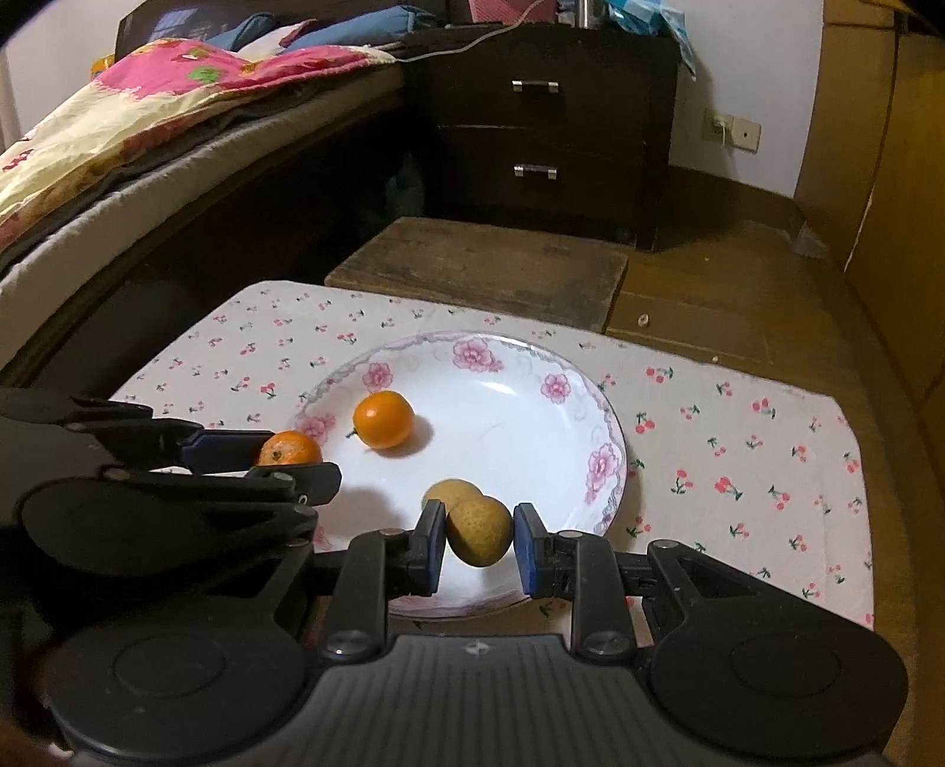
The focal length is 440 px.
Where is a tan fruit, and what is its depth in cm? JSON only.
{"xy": [477, 523], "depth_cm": 13.6}
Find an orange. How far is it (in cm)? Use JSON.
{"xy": [382, 419], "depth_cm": 23.9}
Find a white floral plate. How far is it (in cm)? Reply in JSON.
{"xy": [510, 419], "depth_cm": 26.6}
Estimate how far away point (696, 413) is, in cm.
26.5
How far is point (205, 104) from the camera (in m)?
0.372
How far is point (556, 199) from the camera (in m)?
0.878
